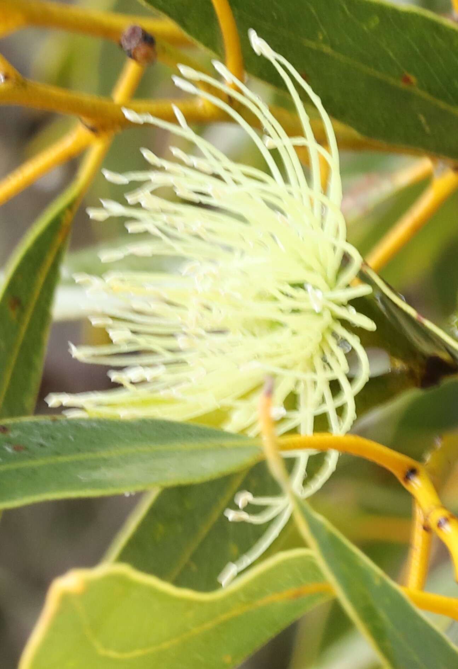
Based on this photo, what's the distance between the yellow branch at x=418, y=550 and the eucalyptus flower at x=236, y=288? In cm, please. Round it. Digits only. 3
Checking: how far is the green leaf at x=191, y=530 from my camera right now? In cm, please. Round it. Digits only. 10
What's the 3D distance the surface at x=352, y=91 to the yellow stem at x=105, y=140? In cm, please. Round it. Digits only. 2
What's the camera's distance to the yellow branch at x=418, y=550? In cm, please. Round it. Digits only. 8
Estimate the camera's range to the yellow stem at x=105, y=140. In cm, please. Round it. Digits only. 9
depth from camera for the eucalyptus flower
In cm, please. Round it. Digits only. 9
